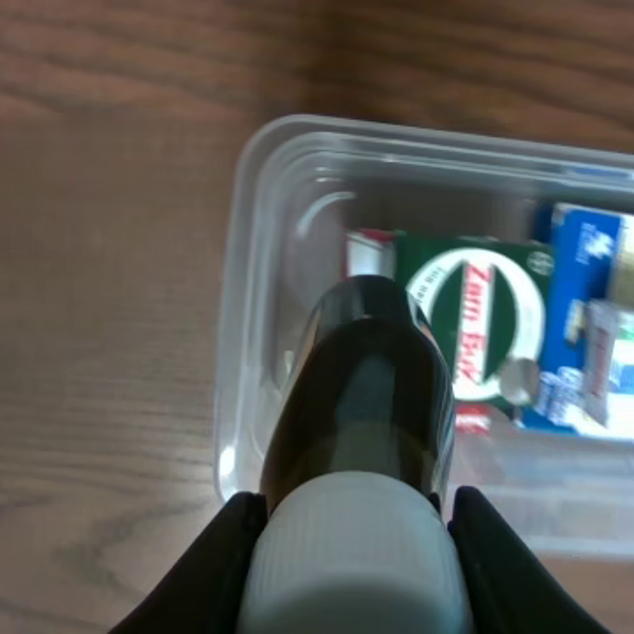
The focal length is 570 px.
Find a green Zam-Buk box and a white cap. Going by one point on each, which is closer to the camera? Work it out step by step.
Green Zam-Buk box: pixel (474, 280), depth ≈ 20.9 cm
White cap: pixel (354, 564), depth ≈ 6.8 cm
Comparison: 6.8 < 20.9
Closer to the camera: white cap
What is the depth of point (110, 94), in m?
0.254
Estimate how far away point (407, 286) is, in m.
0.207
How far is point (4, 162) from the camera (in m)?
0.256
